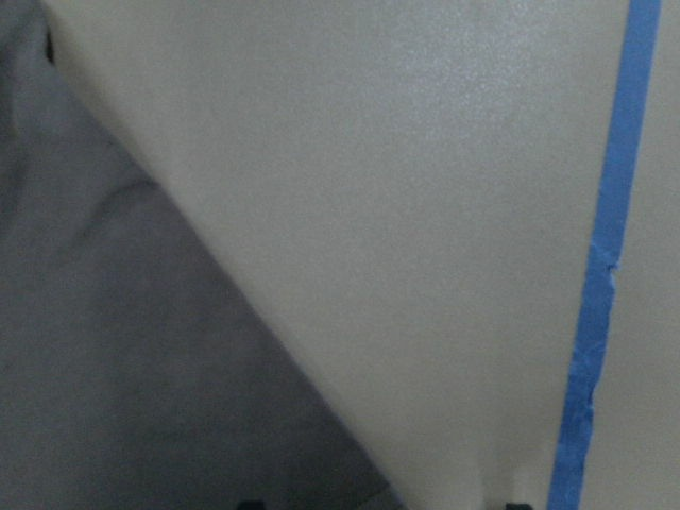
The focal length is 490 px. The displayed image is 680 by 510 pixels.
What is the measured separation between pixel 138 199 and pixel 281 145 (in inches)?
1.87

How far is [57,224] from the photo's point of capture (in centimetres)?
15.4

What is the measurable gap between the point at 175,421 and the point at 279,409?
32mm

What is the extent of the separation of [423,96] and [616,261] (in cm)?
7.9

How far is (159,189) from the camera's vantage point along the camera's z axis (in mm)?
153

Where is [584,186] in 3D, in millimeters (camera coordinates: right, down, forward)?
(75, -21, 152)

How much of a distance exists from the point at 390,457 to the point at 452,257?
6.4 cm

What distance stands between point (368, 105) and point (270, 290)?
6.5 cm

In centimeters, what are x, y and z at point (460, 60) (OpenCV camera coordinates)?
(3.7, -6.0, 15.3)

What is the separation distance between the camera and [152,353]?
0.500 feet

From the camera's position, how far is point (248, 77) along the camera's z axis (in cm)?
15.4

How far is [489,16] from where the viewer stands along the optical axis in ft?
0.503

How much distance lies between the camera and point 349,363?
0.152 metres

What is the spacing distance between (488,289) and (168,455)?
111mm

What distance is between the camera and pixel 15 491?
15.2cm

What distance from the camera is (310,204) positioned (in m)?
0.153

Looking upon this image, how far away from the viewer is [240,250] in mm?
153

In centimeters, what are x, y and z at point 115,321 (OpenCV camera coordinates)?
(-7.0, 2.1, 15.3)
